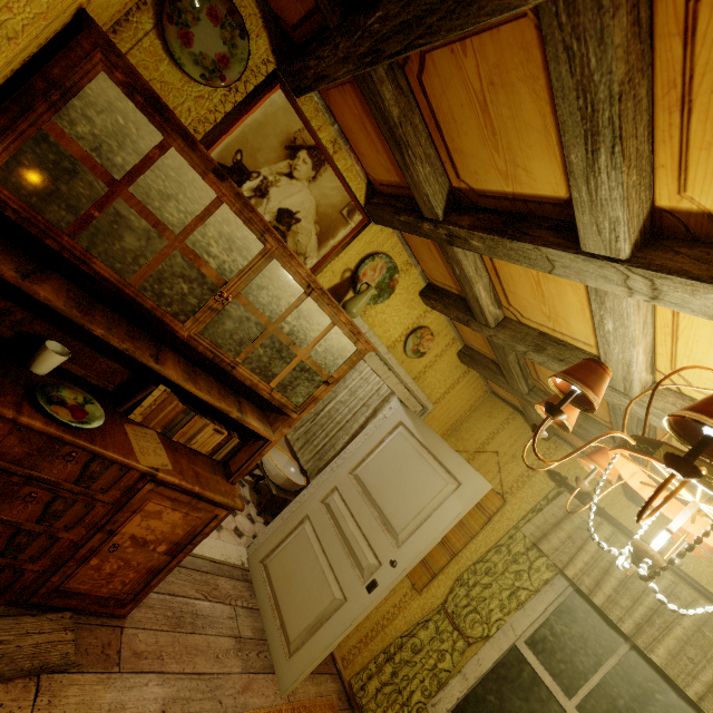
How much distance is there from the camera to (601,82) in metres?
0.76

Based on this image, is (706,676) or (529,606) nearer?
(706,676)

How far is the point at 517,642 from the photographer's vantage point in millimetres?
2693

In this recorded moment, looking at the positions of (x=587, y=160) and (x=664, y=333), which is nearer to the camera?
(x=587, y=160)

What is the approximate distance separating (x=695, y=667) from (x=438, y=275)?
2.78 m

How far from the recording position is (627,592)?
2357 millimetres

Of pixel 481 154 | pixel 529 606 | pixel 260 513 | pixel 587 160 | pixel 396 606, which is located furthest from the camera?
pixel 260 513

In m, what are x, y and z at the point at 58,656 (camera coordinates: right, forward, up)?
(-1.42, 1.70, -1.43)

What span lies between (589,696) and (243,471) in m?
2.74

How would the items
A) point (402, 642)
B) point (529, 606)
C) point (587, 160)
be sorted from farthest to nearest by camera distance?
point (402, 642)
point (529, 606)
point (587, 160)

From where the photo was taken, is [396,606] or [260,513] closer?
[396,606]

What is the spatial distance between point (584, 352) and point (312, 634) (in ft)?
8.87

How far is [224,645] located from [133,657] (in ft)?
2.28

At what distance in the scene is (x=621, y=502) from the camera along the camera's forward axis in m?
2.79

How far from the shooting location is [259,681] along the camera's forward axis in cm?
250

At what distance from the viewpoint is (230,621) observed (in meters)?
2.70

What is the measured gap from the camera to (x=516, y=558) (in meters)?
2.86

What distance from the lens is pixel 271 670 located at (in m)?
2.65

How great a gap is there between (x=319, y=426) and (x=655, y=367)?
3995 millimetres

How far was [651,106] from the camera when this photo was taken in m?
0.82

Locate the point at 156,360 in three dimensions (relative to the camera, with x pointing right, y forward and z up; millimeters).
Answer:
(-977, 1741, -19)

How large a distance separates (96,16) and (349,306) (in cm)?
161

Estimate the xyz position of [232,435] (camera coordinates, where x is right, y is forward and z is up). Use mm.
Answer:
(-807, 2316, -510)
